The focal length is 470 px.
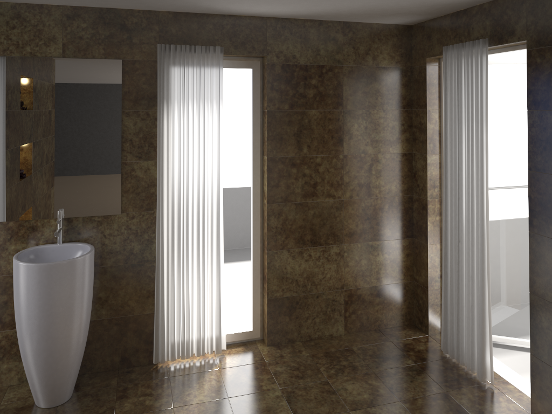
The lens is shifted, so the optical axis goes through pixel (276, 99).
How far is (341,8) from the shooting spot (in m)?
3.29

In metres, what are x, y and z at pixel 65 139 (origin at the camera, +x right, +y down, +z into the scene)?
(-1.42, 0.27, 3.14)

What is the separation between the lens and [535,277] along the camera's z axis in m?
2.70

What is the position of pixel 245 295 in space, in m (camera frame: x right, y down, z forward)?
(-0.30, 1.91, 4.54)

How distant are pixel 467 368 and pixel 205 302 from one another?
186 centimetres

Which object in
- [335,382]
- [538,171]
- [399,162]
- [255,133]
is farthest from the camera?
[399,162]

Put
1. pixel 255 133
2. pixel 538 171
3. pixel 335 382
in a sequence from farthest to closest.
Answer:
1. pixel 255 133
2. pixel 335 382
3. pixel 538 171

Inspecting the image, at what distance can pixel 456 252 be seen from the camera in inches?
129

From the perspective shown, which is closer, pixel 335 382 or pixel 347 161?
pixel 335 382

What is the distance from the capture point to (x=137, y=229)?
327cm

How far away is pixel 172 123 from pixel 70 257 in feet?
3.59

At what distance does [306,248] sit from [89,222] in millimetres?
1607

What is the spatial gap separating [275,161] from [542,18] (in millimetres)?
2006

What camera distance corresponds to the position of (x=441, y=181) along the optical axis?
3740mm

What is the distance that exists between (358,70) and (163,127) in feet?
5.26

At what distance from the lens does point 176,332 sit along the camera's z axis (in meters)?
3.29

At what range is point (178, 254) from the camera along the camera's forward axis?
3.30 m

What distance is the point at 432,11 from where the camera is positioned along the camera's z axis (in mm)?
3364

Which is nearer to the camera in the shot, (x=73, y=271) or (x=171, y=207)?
(x=73, y=271)

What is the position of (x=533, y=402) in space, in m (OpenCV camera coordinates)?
(1.50, 1.76, 2.71)

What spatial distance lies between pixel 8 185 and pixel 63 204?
36 centimetres

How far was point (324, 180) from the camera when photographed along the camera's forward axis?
367 cm

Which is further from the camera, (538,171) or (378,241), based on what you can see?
(378,241)
